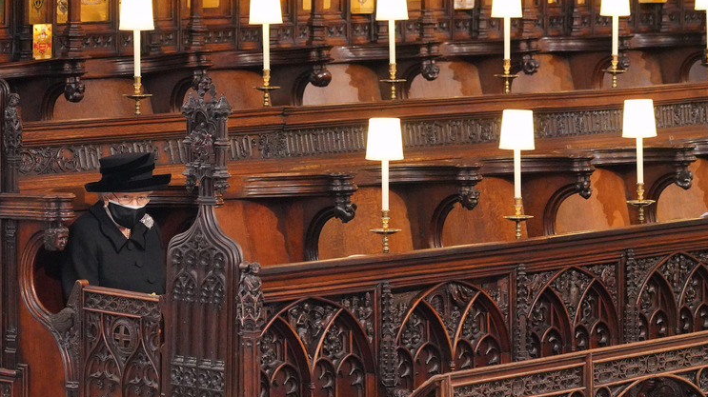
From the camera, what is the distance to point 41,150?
9.57 m

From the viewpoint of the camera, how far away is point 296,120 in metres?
11.4

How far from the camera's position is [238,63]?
12353 millimetres

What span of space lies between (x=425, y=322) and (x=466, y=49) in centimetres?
560

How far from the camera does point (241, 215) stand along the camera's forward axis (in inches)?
406

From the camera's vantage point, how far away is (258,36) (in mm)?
12963

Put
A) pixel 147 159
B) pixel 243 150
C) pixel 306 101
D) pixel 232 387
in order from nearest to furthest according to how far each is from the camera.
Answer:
pixel 232 387, pixel 147 159, pixel 243 150, pixel 306 101

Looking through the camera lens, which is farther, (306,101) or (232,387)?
(306,101)

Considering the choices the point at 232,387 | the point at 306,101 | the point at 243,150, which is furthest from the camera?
the point at 306,101

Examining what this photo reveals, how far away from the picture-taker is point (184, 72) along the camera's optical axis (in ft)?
38.3

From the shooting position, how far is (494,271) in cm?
887

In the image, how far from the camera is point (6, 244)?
9.00m

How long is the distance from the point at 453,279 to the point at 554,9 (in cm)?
700

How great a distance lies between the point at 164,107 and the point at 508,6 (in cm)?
219

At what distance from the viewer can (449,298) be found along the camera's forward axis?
8.70m

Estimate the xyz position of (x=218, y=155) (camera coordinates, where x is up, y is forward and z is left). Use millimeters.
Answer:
(153, 7830, 484)

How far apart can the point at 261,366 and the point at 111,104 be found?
4.35 meters

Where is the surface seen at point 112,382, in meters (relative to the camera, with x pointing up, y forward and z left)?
(-0.70, 8.31, 0.92)

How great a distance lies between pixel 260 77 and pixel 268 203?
8.02 ft

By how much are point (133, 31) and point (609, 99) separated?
11.6 feet

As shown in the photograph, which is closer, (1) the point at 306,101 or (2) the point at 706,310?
(2) the point at 706,310

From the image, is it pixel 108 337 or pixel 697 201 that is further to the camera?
pixel 697 201

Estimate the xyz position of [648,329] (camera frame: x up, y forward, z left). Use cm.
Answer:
(-58, 966, -130)
